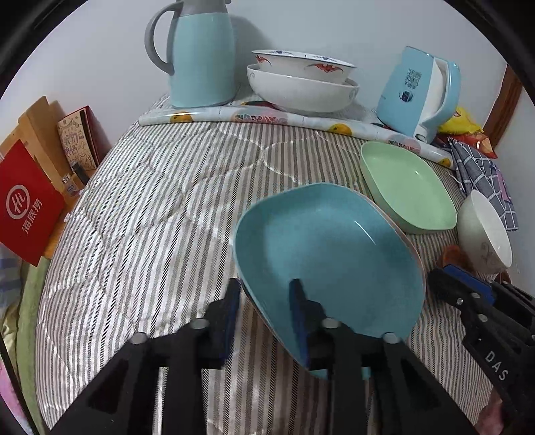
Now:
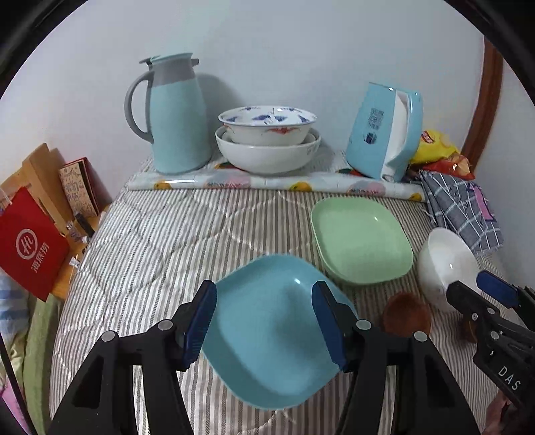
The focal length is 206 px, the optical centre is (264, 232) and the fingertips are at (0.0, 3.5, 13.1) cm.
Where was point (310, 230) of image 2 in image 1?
[357, 171]
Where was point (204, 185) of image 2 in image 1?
[232, 118]
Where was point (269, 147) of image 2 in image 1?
[314, 80]
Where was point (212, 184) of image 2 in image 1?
[242, 116]
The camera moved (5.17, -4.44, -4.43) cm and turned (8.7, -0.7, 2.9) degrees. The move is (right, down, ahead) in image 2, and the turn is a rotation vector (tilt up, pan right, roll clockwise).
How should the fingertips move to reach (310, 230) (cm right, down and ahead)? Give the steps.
Match in image 1: (357, 171)
Lens distortion: too large to triangulate
Depth by eye ≈ 29.0 cm
Right of the camera = (x - centre x) × depth / focal length = (310 - 264) × 29.0 / 206 = 6.5 cm
Down from the camera = (y - centre y) × depth / focal length = (230 - 232) × 29.0 / 206 = -0.3 cm
Offset = (right, down, depth) - fingertips = (6.5, -0.3, 29.0) - (0.0, 3.5, 13.1) = (6.5, -3.8, 15.9) cm
Between the fingers? no
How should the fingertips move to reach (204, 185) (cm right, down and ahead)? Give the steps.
Match in image 1: (232, 118)
Lens distortion: large, but it mostly cancels out here
Without the rotation = (232, 118) rotated by (-8.7, 0.7, -2.9) degrees = (232, 158)
Parallax in x = 232 - 204 = 28 px
Pixels from centre = 232 - 264 = -32 px
Depth = (focal length × move right - pixels from centre × move ahead) / parallax = (206 × 5.17 - (-32) × (-4.43)) / 28 = (1065.02 - 141.76) / 28 = 923.26 / 28 = 33.0 cm
Right of the camera ≈ -10.1 cm
Down from the camera ≈ -7.9 cm
Offset = (right, down, depth) - fingertips = (-10.1, -7.9, 33.0) - (0.0, 3.5, 13.1) = (-10.1, -11.4, 19.9) cm
Between the fingers? no
